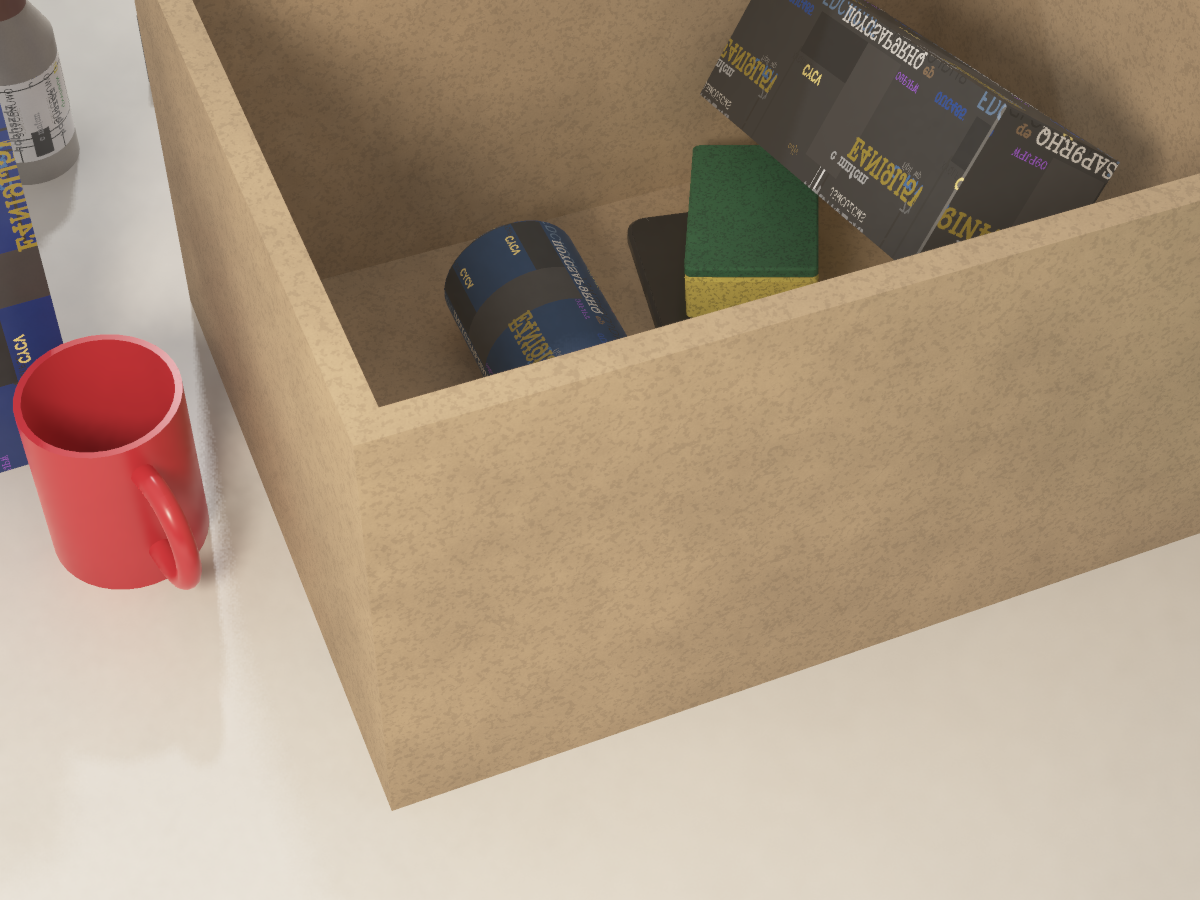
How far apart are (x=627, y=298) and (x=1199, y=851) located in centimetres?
36.7

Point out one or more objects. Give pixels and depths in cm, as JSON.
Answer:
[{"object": "mug", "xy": [118, 484], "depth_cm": 78.0}]

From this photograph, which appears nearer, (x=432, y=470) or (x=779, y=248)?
(x=432, y=470)

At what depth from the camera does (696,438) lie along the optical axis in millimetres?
666

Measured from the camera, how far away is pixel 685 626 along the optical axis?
753mm

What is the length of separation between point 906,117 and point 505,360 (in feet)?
0.653

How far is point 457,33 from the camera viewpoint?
0.873m

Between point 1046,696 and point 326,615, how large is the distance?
29.7 centimetres

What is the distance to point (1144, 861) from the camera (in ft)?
2.497

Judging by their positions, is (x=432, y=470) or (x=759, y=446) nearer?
(x=432, y=470)

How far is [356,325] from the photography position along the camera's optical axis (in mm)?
931

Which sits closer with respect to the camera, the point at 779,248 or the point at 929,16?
the point at 779,248

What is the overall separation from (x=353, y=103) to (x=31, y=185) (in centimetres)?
21.2

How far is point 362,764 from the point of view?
780 millimetres

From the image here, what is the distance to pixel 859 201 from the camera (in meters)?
0.806

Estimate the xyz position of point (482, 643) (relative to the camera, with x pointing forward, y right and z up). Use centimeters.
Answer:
(70.6, -4.2, -7.0)

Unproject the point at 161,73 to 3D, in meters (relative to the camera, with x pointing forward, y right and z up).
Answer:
(0.792, -0.177, 0.152)

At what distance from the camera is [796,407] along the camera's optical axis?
67.6 centimetres
